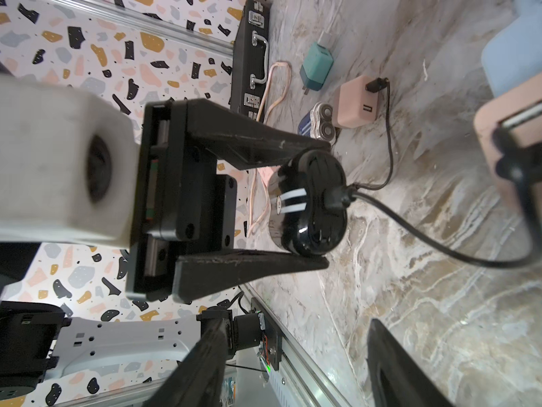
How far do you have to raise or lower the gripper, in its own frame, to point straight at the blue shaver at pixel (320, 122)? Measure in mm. 43 mm up
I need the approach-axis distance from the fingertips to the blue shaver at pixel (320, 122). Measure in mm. 233 mm
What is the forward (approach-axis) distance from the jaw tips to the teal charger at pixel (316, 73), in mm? 296 mm
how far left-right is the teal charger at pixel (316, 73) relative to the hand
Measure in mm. 24 mm to the right
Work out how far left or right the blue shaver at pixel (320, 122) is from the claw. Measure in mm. 27 mm to the right
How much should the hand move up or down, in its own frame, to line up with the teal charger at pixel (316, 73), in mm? 96 mm up
